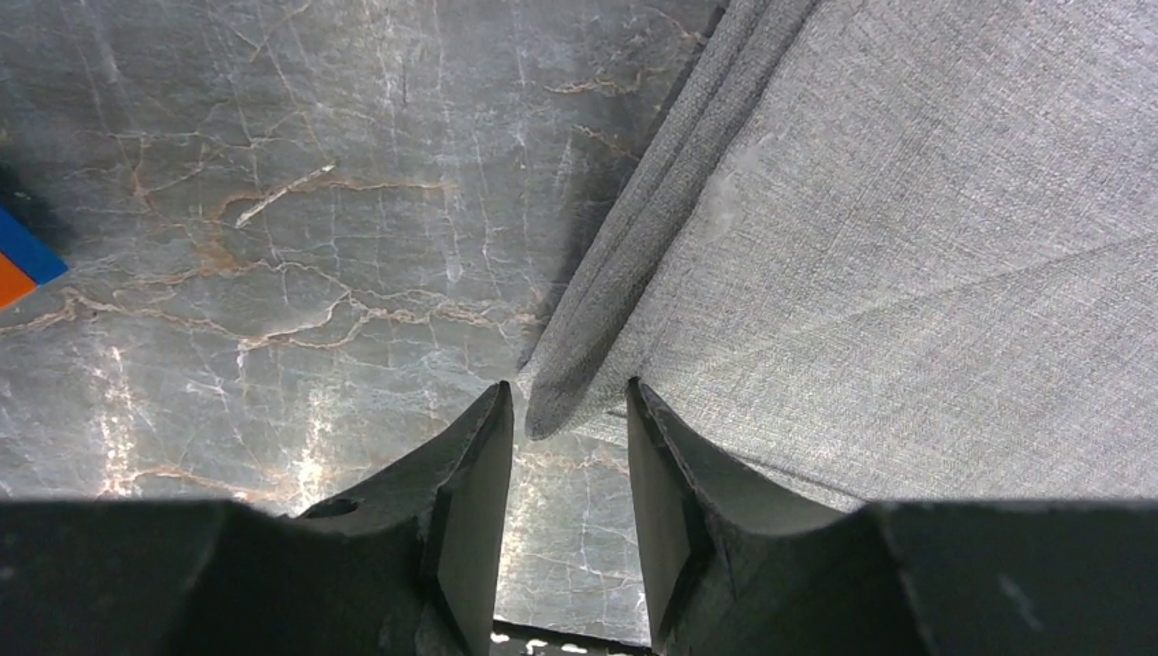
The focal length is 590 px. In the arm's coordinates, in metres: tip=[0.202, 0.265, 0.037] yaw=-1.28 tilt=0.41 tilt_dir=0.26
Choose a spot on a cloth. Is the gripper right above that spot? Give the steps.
Cloth: pixel (891, 328)
Spot straight below the gripper: (569, 342)
Gap right in the image ≈ 0.097 m
Gap up in the image ≈ 0.002 m
Image right, in the arm's axes = (cos(yaw), sin(yaw)) = (cos(-1.28), sin(-1.28)) = (0.287, -0.958)
Image up, in the arm's axes = (-sin(yaw), cos(yaw)) = (0.958, 0.287)
Move = gap right × image right + gap up × image up = 0.097 × (0.287, -0.958) + 0.002 × (0.958, 0.287) = (0.030, -0.092) m
Target = tip + move = (0.202, 0.265) + (0.030, -0.092) = (0.232, 0.173) m
Length of the move = √(0.030² + (-0.092)²) = 0.097 m
Lined up (within 0.02 m)? 0.097 ≥ 0.02, so no
